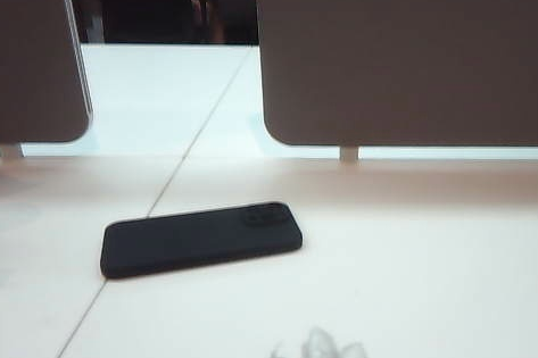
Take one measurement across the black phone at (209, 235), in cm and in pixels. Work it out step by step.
True size ~ 16.0 cm
Edges: (101, 252), (296, 223)
Size in the image = sqrt((296 - 101)**2 + (252 - 223)**2) = 197 px
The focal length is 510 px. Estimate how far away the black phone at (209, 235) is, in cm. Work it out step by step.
Depth = focal length * true size / size in the image = 510 * 16.0 / 197 = 41.4 cm
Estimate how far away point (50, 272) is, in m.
0.412
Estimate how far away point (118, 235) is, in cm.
44.1
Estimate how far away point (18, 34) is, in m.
0.530
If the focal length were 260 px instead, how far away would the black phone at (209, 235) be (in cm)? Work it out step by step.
Depth = focal length * true size / size in the image = 260 * 16.0 / 197 = 21.1 cm
